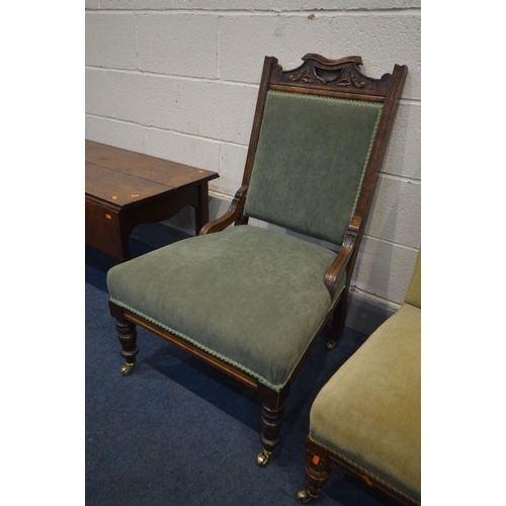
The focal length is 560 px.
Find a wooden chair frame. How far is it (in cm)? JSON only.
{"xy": [346, 257], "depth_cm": 148.3}
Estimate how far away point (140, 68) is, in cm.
205.9
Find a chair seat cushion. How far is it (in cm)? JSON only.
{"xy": [233, 297], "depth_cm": 134.0}
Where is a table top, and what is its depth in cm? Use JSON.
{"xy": [135, 175], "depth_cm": 186.6}
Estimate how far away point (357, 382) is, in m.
1.174
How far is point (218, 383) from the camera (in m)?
1.653
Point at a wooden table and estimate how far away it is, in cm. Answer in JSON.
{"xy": [137, 194], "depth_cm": 167.2}
